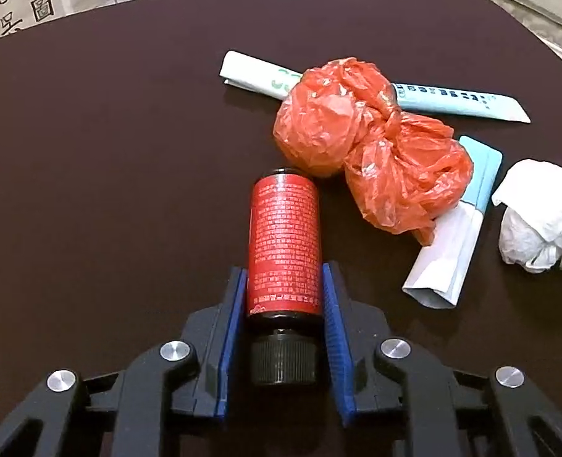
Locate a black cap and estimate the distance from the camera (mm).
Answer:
[285,359], 100 mm

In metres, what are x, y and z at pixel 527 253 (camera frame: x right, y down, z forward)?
(0.091, 0.012, 0.119)

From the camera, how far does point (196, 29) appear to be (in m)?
0.236

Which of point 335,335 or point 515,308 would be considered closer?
point 335,335

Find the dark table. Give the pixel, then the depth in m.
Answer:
(32, 171), 0.163 m

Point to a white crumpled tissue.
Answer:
(554, 217)

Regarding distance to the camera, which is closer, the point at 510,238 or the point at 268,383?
the point at 268,383

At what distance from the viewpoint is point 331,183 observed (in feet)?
0.517

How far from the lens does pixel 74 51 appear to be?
0.747 ft

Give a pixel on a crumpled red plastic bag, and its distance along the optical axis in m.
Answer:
(372, 146), 0.126 m

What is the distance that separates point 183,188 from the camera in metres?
0.156

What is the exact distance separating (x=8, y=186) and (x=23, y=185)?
1.1cm

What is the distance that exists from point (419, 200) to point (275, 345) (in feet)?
0.216

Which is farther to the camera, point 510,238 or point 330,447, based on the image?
point 510,238

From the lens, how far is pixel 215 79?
0.657 feet

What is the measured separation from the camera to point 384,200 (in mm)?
119

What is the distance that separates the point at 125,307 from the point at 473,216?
0.446 feet

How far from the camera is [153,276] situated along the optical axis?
134 millimetres

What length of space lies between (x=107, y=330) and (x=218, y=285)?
1.75 inches

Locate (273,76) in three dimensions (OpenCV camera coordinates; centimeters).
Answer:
(-0.4, -7.6, 18.1)

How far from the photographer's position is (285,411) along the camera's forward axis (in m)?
0.109
